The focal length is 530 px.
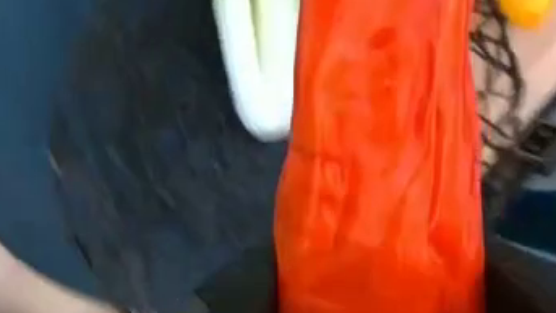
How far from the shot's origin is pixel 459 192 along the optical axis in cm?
8.0

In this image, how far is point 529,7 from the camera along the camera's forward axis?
0.43 m

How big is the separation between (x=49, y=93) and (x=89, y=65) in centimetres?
3.2

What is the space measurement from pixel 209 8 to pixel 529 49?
12.92 inches

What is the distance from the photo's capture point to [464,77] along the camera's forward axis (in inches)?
3.21

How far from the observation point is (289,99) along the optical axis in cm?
36.0

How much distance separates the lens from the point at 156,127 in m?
0.38

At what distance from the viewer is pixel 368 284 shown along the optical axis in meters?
0.08

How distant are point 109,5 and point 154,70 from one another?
0.164ft

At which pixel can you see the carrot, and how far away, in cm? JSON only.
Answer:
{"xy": [384, 133], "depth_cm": 8.0}

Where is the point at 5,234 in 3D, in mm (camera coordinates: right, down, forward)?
(-185, 53, 375)

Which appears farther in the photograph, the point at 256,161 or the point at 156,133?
the point at 256,161

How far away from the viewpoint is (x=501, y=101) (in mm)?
500

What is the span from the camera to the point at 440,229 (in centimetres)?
7.9

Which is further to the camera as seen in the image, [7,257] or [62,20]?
[7,257]

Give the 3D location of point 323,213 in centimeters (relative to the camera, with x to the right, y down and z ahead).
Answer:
(0.7, 0.9, 8.1)

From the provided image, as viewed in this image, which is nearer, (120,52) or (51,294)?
(120,52)
